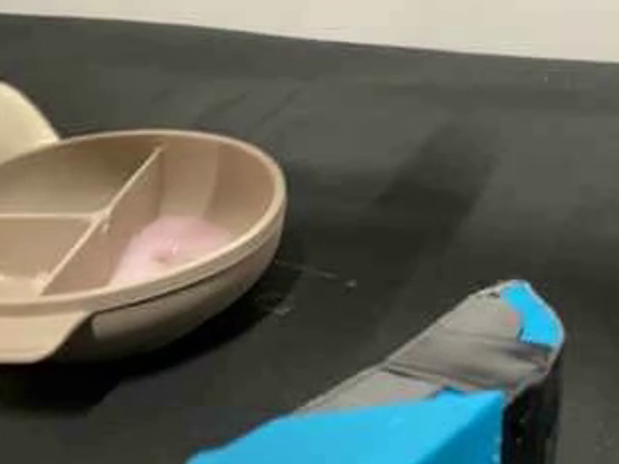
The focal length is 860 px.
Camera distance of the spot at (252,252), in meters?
0.385 meters
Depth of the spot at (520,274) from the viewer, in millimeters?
412 millimeters
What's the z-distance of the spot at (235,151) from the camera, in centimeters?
46.7 centimeters
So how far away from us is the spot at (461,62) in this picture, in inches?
26.1 inches
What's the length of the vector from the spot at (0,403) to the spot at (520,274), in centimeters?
23.6 centimeters
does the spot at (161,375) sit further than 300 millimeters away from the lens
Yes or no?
yes
